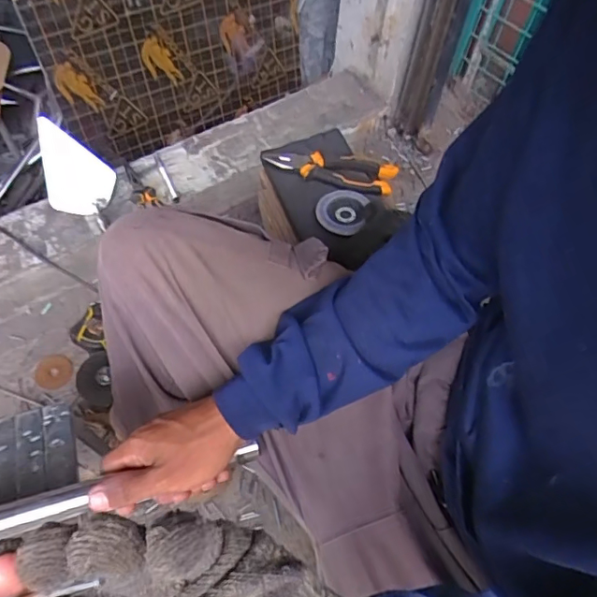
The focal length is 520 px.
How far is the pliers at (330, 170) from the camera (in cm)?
76.4
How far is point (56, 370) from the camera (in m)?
0.921
